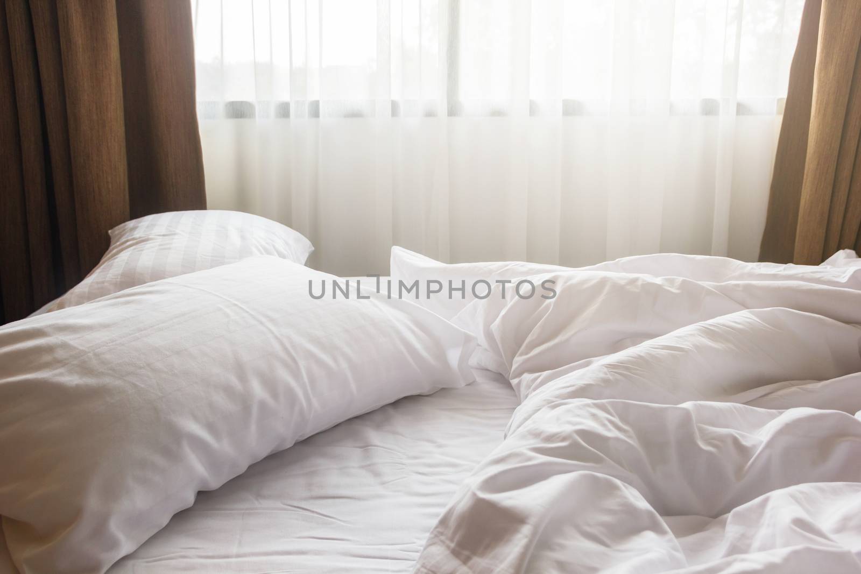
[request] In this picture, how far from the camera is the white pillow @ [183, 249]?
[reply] 163 centimeters
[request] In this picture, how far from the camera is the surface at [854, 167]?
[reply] 214 centimeters
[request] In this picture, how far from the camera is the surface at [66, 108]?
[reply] 209 centimeters
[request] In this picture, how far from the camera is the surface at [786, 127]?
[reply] 224 centimeters
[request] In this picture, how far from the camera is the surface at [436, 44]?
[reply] 224 centimeters
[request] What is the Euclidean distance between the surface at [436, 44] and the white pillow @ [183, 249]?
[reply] 95 centimeters
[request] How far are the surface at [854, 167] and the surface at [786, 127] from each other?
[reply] 20 centimeters
